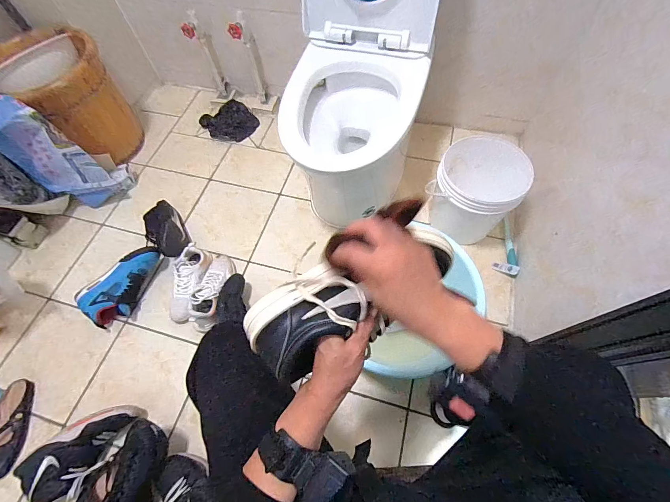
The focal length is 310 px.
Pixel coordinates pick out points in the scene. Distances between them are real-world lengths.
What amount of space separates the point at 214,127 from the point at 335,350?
1.327m

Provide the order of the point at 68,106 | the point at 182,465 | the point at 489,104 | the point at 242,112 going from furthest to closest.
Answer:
the point at 242,112
the point at 489,104
the point at 68,106
the point at 182,465

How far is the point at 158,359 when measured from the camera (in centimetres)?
93.9

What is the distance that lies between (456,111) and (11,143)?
154.6 cm

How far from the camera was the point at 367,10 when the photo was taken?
2.795 feet

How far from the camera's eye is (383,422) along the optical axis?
85.8 centimetres

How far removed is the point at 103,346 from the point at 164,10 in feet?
4.314

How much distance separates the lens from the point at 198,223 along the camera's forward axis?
1153 millimetres

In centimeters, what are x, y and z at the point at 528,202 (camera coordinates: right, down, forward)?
(64.9, -16.3, 105.2)

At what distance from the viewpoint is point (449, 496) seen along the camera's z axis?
1.221 ft

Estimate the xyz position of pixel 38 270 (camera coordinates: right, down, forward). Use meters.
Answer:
(-1.030, 0.069, 1.089)

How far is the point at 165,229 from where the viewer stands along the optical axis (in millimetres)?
1007

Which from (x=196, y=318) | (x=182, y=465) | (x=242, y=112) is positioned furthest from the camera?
(x=242, y=112)

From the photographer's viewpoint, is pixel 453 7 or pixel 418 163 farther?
pixel 418 163

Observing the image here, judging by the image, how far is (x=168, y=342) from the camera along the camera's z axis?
96.3cm

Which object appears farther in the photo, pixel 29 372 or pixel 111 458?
pixel 29 372

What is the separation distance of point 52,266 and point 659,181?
1.657m

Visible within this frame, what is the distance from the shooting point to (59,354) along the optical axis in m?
1.004

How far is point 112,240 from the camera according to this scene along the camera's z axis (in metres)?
1.097

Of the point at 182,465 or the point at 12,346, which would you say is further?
the point at 12,346

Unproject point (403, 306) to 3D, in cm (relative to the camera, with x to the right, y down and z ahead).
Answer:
(6.7, 5.4, 30.5)

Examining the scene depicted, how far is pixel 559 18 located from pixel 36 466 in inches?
71.05

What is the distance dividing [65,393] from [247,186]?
85.6cm
